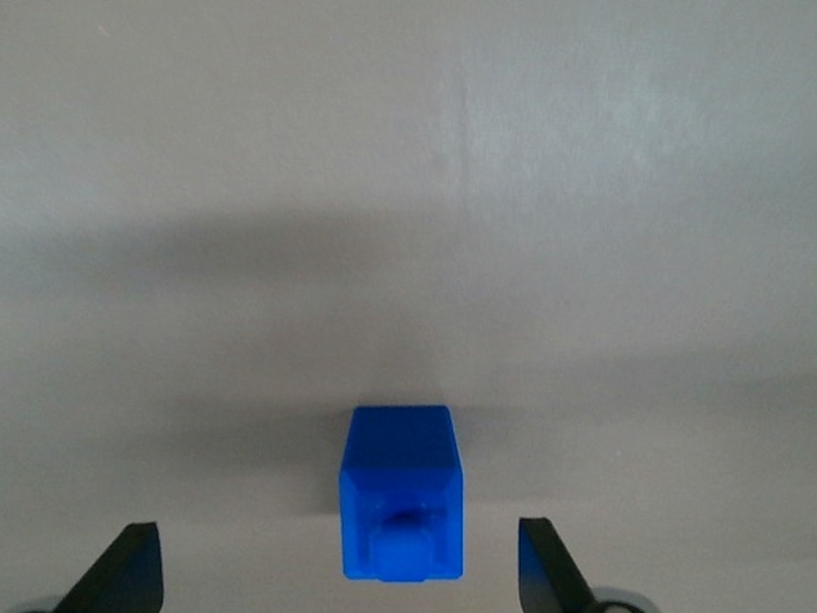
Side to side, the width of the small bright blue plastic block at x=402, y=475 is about 45 mm.
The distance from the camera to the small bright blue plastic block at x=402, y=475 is 223 mm.
